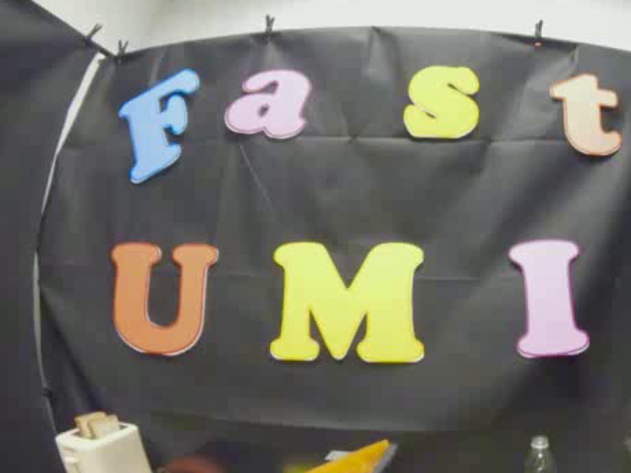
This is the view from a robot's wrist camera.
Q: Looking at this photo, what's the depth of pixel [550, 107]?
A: Approx. 104.8 centimeters.
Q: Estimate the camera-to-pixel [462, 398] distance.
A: Approx. 87.2 centimeters.
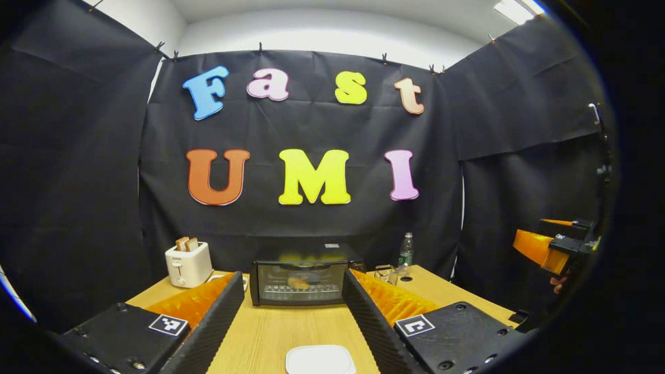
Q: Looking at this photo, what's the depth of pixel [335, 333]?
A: Approx. 42.8 centimeters.
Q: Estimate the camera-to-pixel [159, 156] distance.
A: Approx. 73.9 centimeters.
